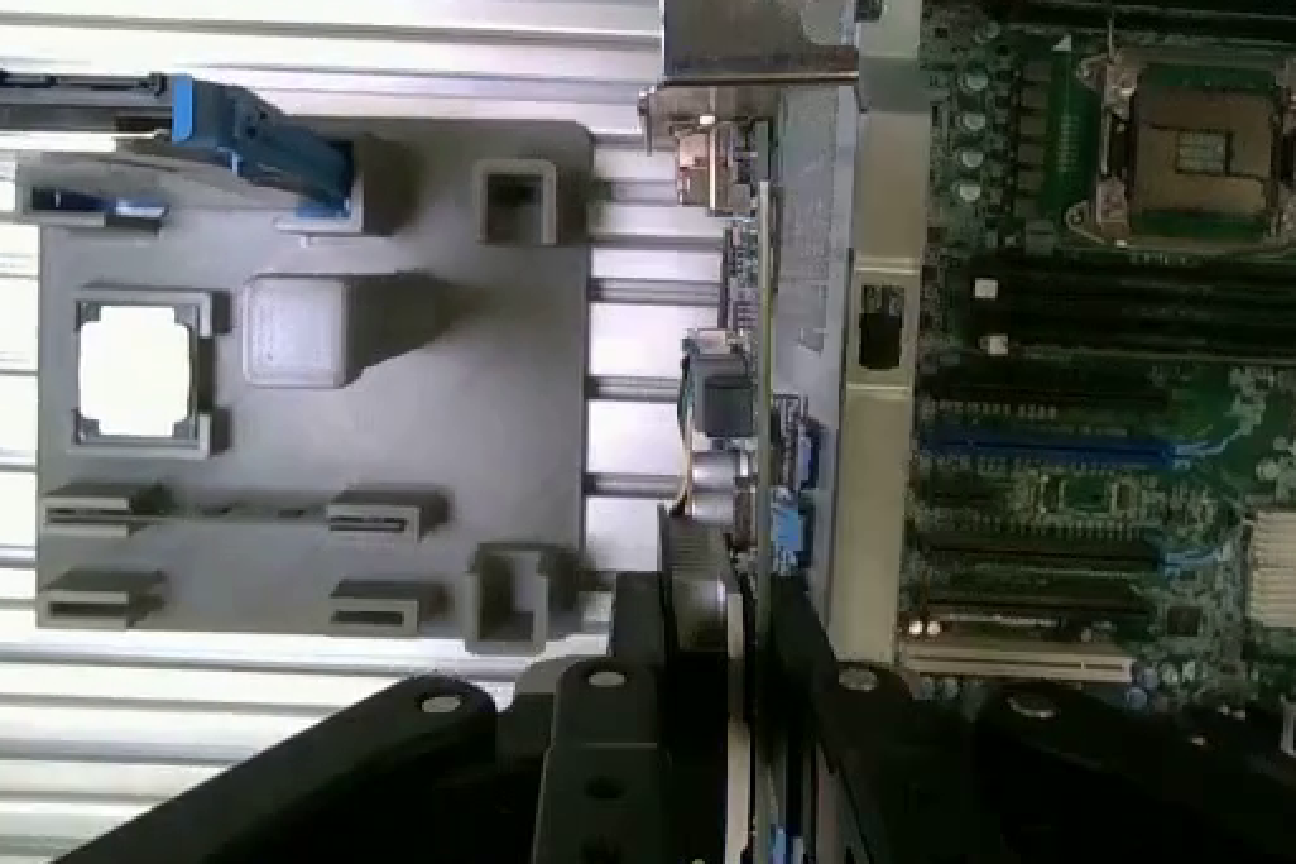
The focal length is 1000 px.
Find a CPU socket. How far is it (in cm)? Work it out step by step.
Location: (1218, 142)
Opposite edges: (1202, 250), (1215, 54)
Apparent size = sqrt((1215 - 1202)**2 + (250 - 54)**2) = 196 px
Real size ~ 7.5 cm
Depth = focal length * real size / apparent size = 1000 * 7.5 / 196 = 38.3 cm
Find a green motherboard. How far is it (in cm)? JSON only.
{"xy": [1178, 466], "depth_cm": 38.0}
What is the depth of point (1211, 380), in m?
0.380
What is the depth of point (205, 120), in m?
0.237
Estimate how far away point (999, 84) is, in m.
0.376
